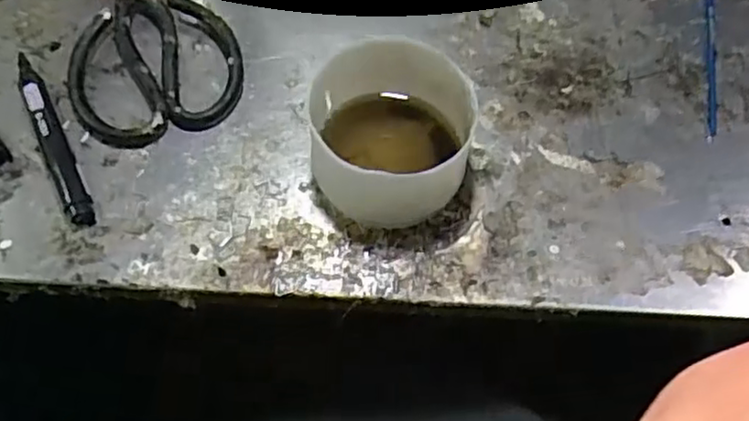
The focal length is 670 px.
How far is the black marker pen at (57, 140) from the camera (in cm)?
40.0
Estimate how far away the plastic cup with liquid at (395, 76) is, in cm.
38.4
